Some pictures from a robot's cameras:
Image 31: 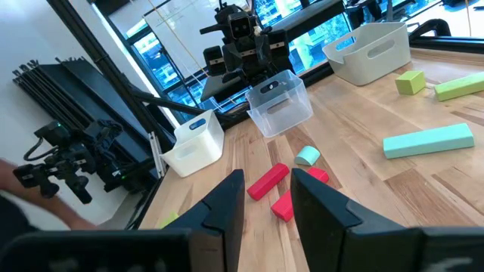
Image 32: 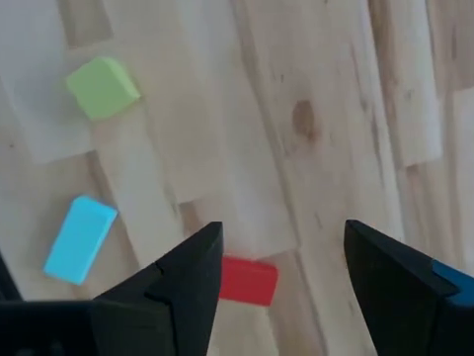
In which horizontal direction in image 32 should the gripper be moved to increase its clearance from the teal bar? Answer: right
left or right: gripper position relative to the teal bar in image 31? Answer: left
